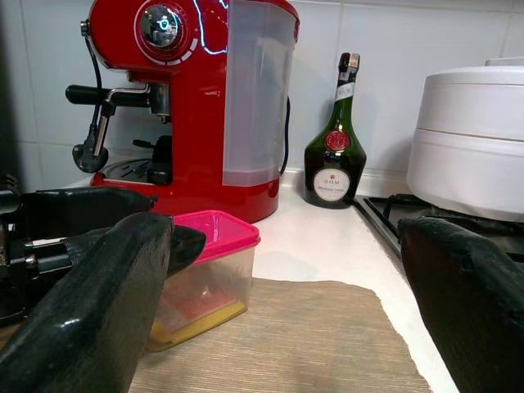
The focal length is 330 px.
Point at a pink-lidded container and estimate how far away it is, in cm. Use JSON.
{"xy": [208, 294], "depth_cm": 21.9}
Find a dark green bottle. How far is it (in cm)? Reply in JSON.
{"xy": [336, 155], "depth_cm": 51.7}
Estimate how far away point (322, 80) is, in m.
0.595
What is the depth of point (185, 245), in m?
0.145
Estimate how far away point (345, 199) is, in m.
0.539
